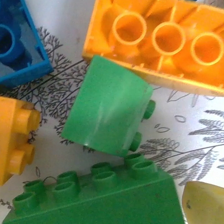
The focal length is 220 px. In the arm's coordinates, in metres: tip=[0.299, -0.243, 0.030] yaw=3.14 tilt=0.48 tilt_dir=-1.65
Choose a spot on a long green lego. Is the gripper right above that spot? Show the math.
Long green lego: pixel (90, 212)
Spot straight below the gripper: (85, 194)
Offset right in the picture: about 0.001 m
Offset up in the picture: about -0.001 m
Picture right, in the arm's axes = (cos(yaw), sin(yaw)) = (cos(3.14), sin(3.14)) = (-1.000, 0.002)
Picture up, in the arm's axes = (-sin(yaw), cos(yaw)) = (-0.002, -1.000)
Move = offset right * picture right + offset up * picture up = 0.001 * (-1.000, 0.002) + (-0.001) * (-0.002, -1.000) = (-0.001, 0.001) m
New position = tip + move = (0.299, -0.243) + (-0.001, 0.001) = (0.298, -0.242) m
Distance to move = sqrt((-0.001)^2 + 0.001^2) = 0.001 m
Lined up (within 0.02 m)? 0.001 < 0.02, so yes
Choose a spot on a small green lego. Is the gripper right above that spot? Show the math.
Small green lego: pixel (107, 106)
Spot straight below the gripper: (85, 194)
Offset right in the picture: about 0.008 m
Offset up in the picture: about 0.036 m
Picture right, in the arm's axes = (cos(yaw), sin(yaw)) = (cos(3.14), sin(3.14)) = (-1.000, 0.002)
Picture up, in the arm's axes = (-sin(yaw), cos(yaw)) = (-0.002, -1.000)
Move = offset right * picture right + offset up * picture up = 0.008 * (-1.000, 0.002) + 0.036 * (-0.002, -1.000) = (-0.008, -0.036) m
New position = tip + move = (0.299, -0.243) + (-0.008, -0.036) = (0.291, -0.279) m
Distance to move = sqrt((-0.008)^2 + (-0.036)^2) = 0.037 m
Lined up (within 0.02 m)? 0.037 >= 0.02, so no
